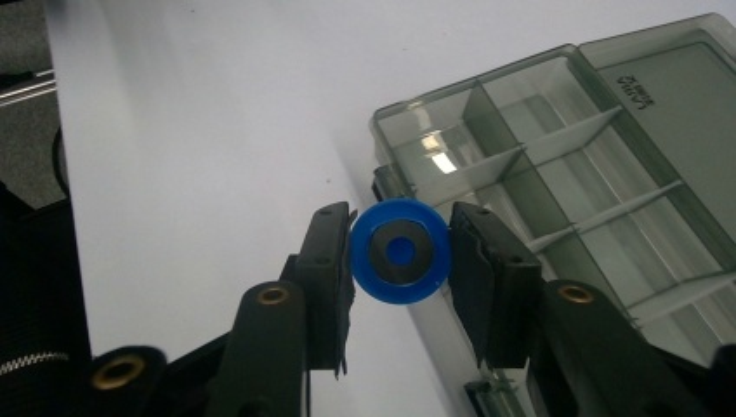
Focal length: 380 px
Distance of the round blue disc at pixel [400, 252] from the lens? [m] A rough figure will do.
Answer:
From where the picture was taken, the round blue disc at pixel [400, 252] is about 0.09 m away.
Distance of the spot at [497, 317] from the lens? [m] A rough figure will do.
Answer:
From where the picture was taken, the spot at [497, 317] is about 0.07 m away.
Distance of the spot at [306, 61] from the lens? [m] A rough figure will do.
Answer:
From where the picture was taken, the spot at [306, 61] is about 0.27 m away.
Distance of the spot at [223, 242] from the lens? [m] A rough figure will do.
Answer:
From where the picture was taken, the spot at [223, 242] is about 0.22 m away.
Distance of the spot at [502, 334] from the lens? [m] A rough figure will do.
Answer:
From where the picture was taken, the spot at [502, 334] is about 0.07 m away.
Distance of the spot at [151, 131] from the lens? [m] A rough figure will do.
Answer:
From where the picture was taken, the spot at [151, 131] is about 0.25 m away.
